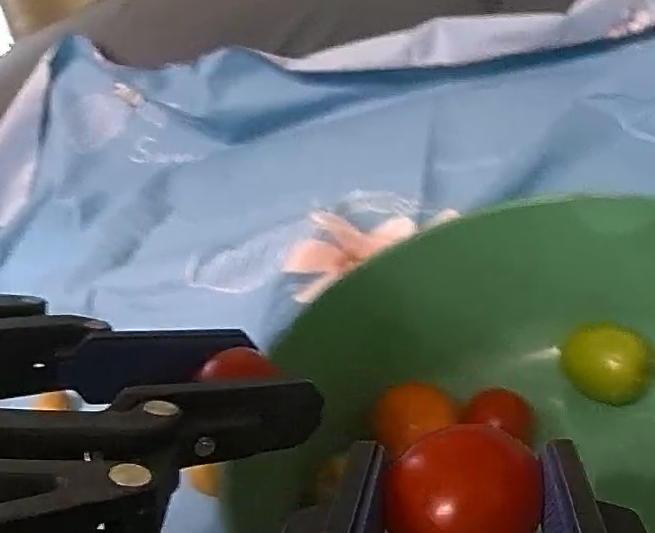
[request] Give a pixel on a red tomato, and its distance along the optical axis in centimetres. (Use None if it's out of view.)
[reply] [464, 500], 10 centimeters
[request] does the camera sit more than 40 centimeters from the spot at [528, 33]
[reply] yes
